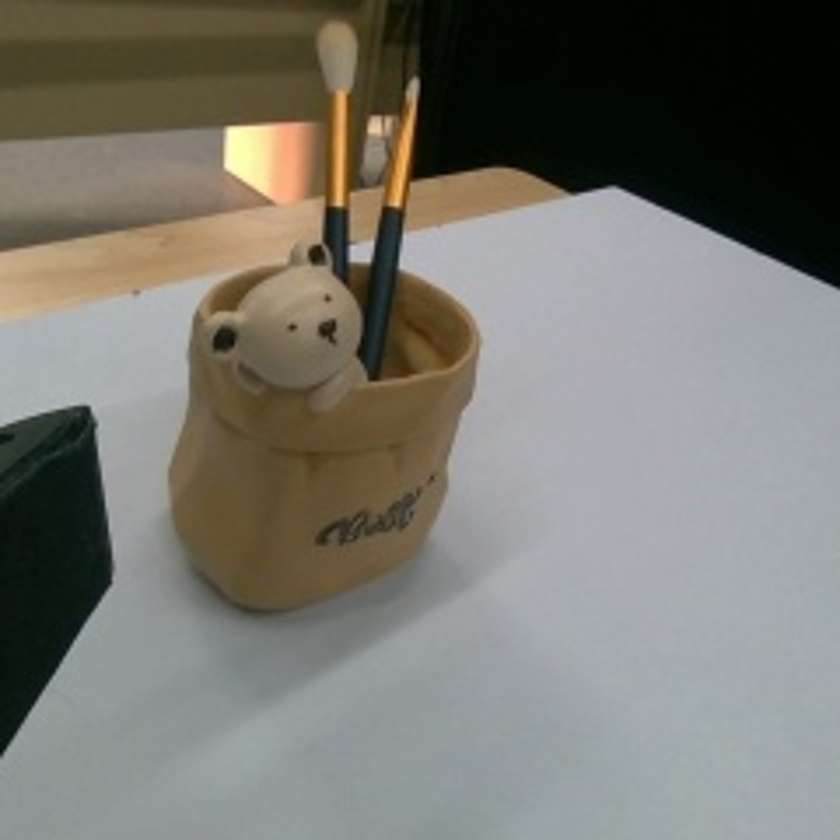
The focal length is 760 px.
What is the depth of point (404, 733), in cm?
19.6
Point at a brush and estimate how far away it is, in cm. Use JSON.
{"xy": [337, 36], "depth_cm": 22.1}
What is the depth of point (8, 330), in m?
0.304
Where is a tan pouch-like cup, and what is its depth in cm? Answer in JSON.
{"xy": [306, 491], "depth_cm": 19.1}
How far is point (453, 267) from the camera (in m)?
0.427
